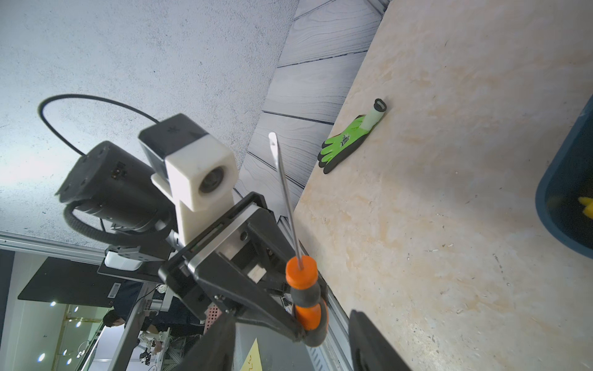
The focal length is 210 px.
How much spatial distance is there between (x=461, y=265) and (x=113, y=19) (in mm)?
914

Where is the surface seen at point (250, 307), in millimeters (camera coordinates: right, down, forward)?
(-30, 73, 148)

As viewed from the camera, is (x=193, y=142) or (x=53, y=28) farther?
(x=53, y=28)

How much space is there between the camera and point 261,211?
6.86 inches

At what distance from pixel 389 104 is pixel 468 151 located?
21.8cm

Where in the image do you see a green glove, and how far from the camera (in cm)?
(349, 140), 53.1 cm

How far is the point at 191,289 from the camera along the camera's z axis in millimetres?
162

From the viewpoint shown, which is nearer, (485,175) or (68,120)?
(485,175)

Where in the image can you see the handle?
(303, 301)

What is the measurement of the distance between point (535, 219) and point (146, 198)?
0.398 metres

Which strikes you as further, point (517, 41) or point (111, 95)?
point (111, 95)

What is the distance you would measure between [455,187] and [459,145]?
65 mm

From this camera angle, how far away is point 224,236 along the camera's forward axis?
0.531ft

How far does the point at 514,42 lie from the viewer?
0.301 m

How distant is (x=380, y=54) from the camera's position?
1.841 feet

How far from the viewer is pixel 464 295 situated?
26.2 centimetres

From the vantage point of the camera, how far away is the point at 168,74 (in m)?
0.620

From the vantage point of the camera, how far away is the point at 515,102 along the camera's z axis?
0.277 meters

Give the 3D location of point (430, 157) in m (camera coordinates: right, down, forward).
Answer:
(0.236, -0.063, 0.355)
